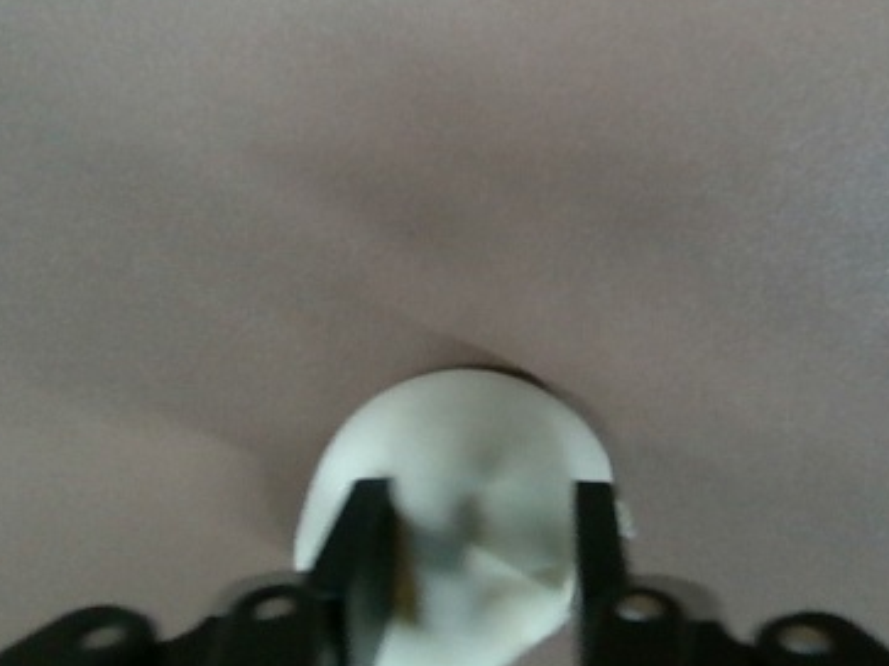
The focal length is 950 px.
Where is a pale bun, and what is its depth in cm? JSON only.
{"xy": [456, 473], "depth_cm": 15.5}
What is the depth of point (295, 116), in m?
0.171
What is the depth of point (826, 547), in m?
0.198
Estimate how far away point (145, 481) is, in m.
0.185
